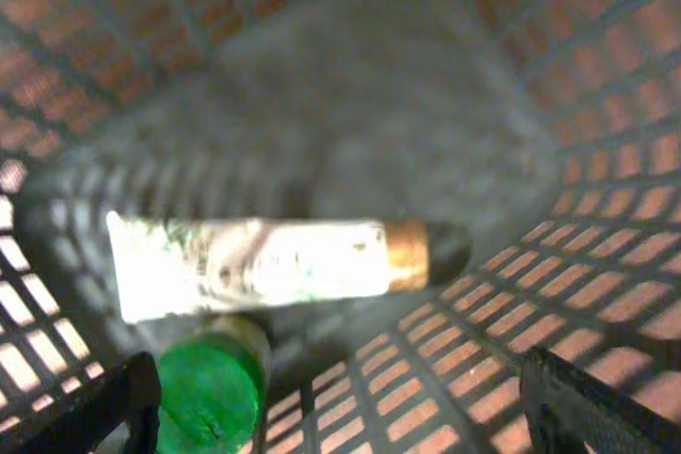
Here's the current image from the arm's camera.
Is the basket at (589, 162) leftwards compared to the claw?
no
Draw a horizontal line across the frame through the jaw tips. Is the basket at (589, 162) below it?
No.
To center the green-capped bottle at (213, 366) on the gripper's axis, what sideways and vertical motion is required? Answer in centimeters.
Go 6.8 cm to the left and 8.9 cm down.
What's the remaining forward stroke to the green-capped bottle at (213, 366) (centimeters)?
I'd say 9.1 cm.
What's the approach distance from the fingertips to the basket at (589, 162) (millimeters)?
I'd say 200 mm.
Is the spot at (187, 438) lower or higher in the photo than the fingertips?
In the photo, the spot at (187, 438) appears lower than the fingertips.
